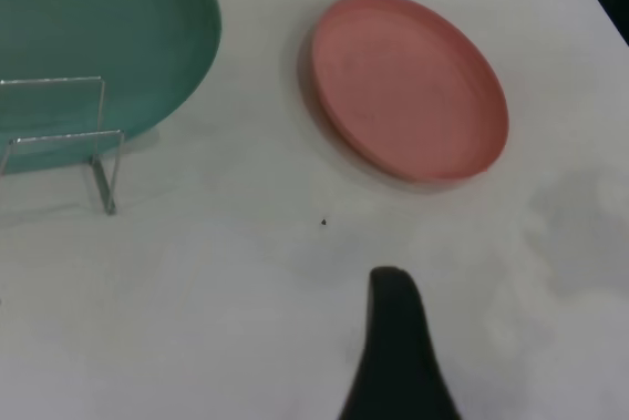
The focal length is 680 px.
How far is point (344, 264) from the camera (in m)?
0.500
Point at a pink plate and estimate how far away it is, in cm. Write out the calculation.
Pixel: (409, 90)
Edge pixels: (328, 10), (486, 168)
Size in pixels = sqrt((486 - 328)^2 + (168 - 10)^2) = 223 px
True size: about 19.5 cm
Distance = focal length * true size / size in pixels = 680 * 19.5 / 223 = 59.5 cm
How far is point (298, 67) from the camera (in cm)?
57.9
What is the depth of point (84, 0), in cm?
35.8
